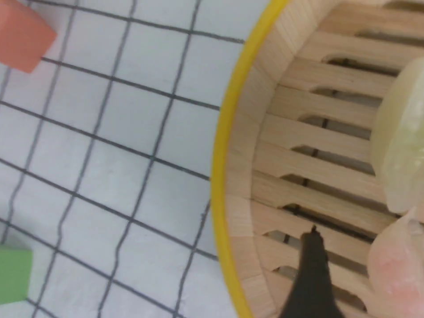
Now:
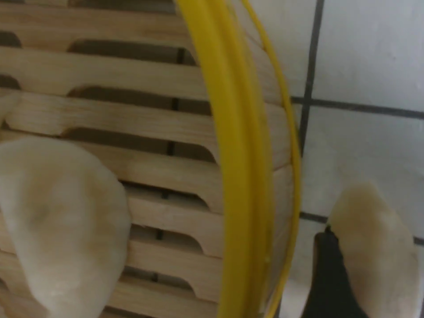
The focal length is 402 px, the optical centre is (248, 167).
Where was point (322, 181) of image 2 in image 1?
out of view
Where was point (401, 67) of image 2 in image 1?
out of view
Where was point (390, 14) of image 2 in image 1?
out of view
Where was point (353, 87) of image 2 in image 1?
out of view
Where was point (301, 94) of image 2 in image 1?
out of view
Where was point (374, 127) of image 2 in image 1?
out of view
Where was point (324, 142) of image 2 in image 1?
out of view
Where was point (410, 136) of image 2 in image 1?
out of view
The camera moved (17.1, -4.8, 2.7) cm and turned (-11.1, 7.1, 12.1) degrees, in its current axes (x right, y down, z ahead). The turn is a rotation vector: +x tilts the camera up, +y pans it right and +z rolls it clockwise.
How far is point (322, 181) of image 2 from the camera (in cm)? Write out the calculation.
Same point in image 1: out of view, so can't triangulate
Depth ~ 14.5 cm
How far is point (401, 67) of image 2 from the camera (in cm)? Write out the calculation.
Same point in image 1: out of view, so can't triangulate
Depth ~ 13.6 cm
